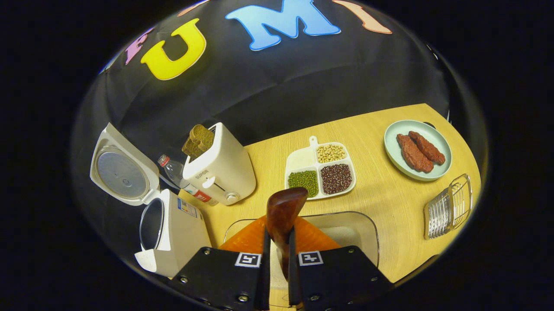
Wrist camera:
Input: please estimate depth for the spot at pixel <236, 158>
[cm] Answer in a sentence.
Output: The distance from the camera to the spot at pixel <236, 158> is 31.7 cm.
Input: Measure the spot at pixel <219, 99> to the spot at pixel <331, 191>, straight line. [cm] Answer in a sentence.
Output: The 3D distance between the spot at pixel <219, 99> and the spot at pixel <331, 191> comes to 49.9 cm.
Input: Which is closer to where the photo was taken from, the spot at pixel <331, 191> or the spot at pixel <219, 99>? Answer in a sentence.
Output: Looking at the spot at pixel <331, 191> and the spot at pixel <219, 99>, what sits nearer the lens is the spot at pixel <331, 191>.
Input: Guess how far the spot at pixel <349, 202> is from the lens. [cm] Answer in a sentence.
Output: From the viewpoint of this photo, the spot at pixel <349, 202> is 23.5 cm away.
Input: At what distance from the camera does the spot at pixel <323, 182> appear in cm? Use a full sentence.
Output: The distance from the camera to the spot at pixel <323, 182> comes out to 28.2 cm.
